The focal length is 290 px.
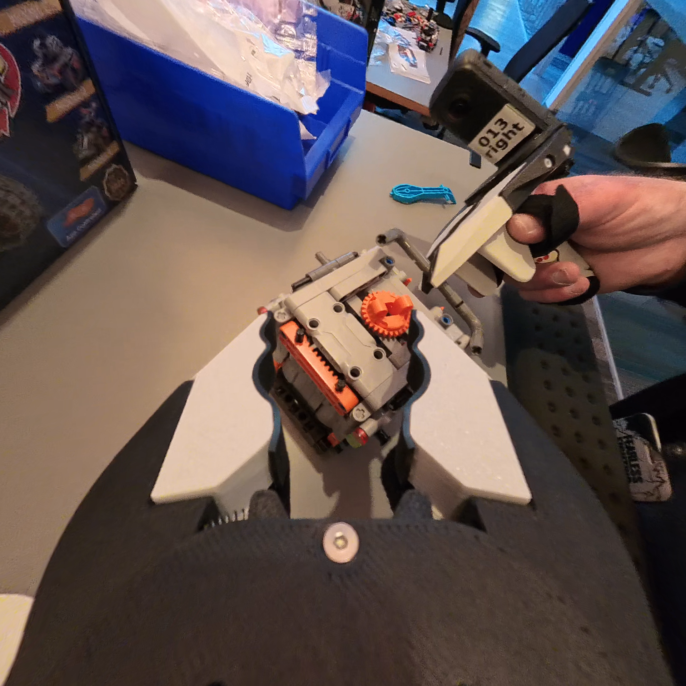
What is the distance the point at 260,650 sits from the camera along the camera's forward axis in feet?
0.127

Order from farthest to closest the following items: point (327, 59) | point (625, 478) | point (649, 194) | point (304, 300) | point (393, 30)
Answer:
point (393, 30)
point (327, 59)
point (625, 478)
point (649, 194)
point (304, 300)

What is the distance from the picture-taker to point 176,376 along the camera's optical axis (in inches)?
8.54

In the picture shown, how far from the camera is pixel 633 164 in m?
0.400

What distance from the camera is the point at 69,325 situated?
21.5 centimetres

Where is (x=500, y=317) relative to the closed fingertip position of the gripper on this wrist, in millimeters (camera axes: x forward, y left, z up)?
(171, -176, 13)

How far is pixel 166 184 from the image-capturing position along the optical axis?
295 millimetres

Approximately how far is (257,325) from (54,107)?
0.732 feet

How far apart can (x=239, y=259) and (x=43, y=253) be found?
0.462 feet

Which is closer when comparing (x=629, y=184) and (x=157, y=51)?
(x=629, y=184)

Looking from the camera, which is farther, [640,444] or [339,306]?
[640,444]

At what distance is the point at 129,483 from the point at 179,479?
10mm

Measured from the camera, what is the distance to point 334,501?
0.205m

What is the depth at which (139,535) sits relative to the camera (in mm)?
54

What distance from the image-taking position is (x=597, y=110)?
312.6 cm

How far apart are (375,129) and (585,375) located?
1.404 ft

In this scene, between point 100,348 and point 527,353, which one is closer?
point 100,348

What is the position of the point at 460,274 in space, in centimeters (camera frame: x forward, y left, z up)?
(21.3, -8.7, 5.1)

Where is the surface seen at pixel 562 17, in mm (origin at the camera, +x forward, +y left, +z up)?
(1447, -1104, 1638)

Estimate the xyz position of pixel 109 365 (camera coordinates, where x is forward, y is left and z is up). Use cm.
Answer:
(20.9, 17.0, -1.7)

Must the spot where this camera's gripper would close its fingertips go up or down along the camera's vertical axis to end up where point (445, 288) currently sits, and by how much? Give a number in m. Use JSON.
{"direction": "up", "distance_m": 0.020}

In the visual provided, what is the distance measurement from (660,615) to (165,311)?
1.409 feet

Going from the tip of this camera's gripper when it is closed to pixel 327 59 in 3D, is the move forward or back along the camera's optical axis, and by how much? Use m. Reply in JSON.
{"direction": "forward", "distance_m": 0.196}

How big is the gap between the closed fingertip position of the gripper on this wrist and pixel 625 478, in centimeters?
29.0

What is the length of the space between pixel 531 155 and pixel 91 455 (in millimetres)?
350

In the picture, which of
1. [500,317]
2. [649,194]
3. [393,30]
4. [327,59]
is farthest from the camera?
[393,30]

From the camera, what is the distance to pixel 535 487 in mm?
61
